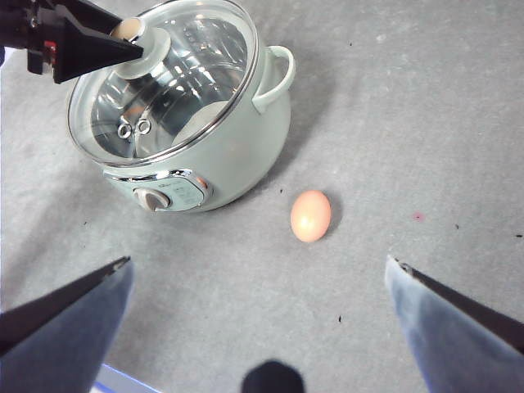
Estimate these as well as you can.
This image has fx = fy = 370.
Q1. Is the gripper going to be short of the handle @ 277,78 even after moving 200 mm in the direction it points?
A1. yep

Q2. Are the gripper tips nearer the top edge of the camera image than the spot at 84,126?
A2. nope

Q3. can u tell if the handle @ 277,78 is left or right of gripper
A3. right

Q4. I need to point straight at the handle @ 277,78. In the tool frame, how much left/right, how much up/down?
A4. right by 11 mm; up by 47 mm

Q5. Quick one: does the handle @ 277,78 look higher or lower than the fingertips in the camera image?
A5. higher

